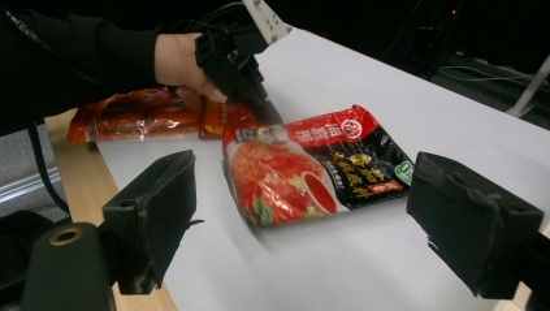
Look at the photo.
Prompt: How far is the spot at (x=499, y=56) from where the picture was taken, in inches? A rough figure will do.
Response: About 72 in.

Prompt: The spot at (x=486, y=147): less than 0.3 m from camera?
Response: no

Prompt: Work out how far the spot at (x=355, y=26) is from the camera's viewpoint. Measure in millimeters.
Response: Estimated at 1492 mm.

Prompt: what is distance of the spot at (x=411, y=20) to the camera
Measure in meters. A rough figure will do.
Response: The depth is 1.43 m.

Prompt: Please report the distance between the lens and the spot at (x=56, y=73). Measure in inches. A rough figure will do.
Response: It's roughly 12 in from the lens.

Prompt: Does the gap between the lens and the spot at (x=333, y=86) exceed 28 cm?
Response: yes

